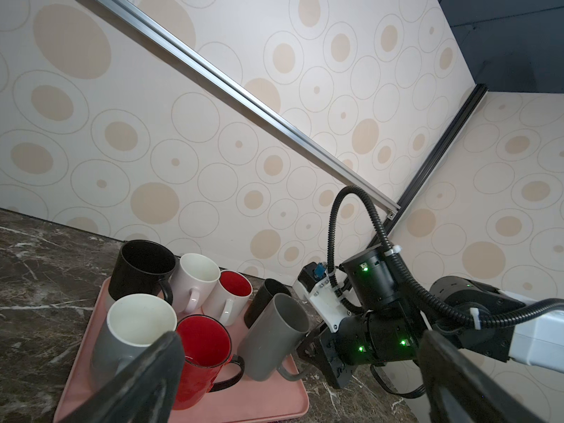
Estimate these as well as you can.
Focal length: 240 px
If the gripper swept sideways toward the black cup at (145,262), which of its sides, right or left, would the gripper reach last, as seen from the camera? left
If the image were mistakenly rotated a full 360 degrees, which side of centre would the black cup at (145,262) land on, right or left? left
